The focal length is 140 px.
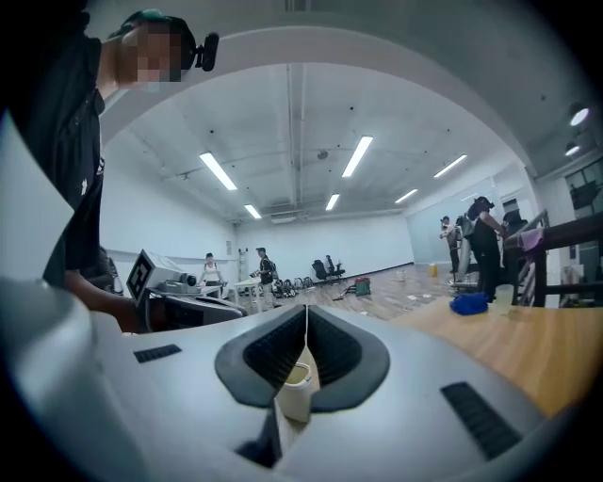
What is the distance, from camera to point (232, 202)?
4512 mm

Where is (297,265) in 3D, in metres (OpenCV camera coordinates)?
(-0.298, 1.234, 5.918)

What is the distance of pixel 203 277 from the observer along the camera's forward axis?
11.027 ft

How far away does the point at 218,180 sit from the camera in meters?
3.232

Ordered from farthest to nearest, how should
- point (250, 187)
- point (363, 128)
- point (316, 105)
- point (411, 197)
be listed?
1. point (411, 197)
2. point (250, 187)
3. point (363, 128)
4. point (316, 105)

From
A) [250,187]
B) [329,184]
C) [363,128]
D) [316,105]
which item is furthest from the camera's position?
[329,184]

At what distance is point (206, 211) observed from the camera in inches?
156.46

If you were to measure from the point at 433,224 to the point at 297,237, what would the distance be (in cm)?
577.9

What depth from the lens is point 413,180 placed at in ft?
16.056

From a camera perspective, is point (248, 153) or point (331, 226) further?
point (331, 226)

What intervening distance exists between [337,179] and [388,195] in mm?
3254

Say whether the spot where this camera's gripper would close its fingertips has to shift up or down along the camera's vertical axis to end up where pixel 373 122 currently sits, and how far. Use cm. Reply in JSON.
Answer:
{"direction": "up", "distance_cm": 251.7}

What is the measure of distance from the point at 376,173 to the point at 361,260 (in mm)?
3625

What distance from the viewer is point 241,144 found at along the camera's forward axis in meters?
2.409

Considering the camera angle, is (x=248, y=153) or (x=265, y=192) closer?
(x=248, y=153)

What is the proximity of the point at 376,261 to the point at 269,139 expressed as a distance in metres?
6.108

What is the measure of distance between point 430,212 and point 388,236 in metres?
2.151

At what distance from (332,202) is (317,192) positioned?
1007mm

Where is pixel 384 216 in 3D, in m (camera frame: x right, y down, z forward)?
(3.921, -0.923, 6.339)

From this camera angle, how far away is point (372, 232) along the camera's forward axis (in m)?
6.203

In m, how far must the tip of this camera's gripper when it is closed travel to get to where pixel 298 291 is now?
5.355

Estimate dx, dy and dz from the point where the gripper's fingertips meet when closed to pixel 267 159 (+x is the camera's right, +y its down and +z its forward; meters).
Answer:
(-0.874, -1.866, 2.962)

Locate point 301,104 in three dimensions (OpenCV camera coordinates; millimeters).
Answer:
(-55, -2164, 1845)

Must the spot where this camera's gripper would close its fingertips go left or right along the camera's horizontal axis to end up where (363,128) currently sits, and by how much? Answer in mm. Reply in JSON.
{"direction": "right", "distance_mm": 1316}

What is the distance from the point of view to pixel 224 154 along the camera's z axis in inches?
99.24

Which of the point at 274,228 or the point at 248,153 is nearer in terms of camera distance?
the point at 248,153

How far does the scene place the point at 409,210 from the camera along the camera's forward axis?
19.444 ft
